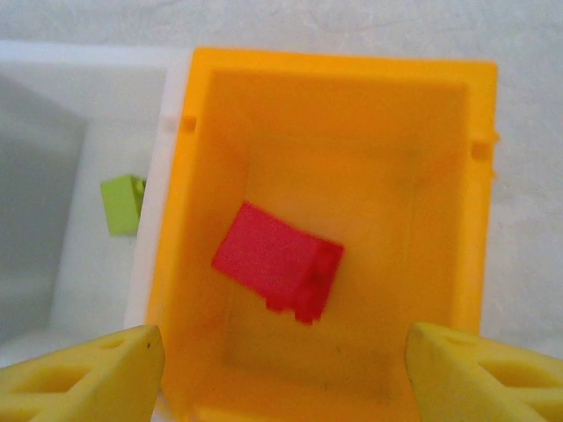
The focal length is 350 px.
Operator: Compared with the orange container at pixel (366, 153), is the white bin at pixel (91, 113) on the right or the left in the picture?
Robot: Left
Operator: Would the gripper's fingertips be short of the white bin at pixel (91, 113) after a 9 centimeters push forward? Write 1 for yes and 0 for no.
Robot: 1
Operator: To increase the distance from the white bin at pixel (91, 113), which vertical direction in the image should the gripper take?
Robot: Down
